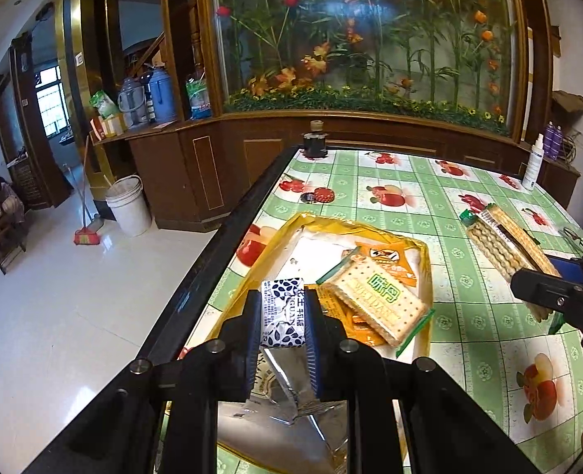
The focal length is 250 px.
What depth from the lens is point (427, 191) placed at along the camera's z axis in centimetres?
48.0

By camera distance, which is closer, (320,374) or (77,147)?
(320,374)

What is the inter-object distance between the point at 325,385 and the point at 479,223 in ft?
1.457

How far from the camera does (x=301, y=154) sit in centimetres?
65.1

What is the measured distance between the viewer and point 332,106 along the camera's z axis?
3.945ft

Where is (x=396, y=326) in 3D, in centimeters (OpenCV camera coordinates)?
(9.3, 7.8, 20.0)

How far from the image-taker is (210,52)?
105.9 centimetres

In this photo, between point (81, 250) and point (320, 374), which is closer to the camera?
point (320, 374)

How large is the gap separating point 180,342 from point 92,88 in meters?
1.998

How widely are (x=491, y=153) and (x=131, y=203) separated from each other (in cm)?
234.6

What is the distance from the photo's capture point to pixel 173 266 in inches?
55.43

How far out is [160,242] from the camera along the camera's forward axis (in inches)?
62.77

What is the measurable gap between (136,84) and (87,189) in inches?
51.17

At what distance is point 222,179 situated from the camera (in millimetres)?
1531

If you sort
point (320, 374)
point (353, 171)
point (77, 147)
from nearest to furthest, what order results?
point (320, 374), point (353, 171), point (77, 147)

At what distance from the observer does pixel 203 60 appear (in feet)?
3.584

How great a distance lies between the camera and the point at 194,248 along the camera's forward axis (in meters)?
1.535

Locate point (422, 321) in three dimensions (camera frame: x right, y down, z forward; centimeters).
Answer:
(12.2, 7.8, 20.4)

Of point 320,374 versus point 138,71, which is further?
point 138,71

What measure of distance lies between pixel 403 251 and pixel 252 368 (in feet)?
0.888

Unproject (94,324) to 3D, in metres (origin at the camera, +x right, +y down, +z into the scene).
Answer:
(-1.096, 0.498, 1.044)

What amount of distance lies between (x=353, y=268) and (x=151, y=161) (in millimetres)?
1537

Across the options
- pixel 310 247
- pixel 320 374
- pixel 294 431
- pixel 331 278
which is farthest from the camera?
pixel 310 247
